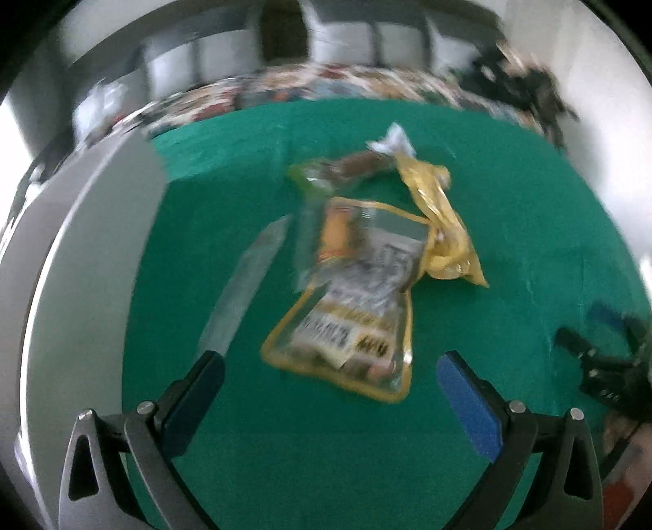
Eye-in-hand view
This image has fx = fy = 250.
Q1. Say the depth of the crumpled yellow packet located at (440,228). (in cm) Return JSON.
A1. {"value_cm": 19.4}

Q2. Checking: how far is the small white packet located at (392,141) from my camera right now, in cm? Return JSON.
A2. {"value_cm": 25.3}

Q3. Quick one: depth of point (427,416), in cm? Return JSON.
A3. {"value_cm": 13.9}

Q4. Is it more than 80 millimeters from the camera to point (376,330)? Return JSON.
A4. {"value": true}

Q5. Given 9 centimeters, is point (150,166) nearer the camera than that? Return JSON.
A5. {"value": false}

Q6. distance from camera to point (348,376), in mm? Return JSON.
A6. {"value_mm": 142}

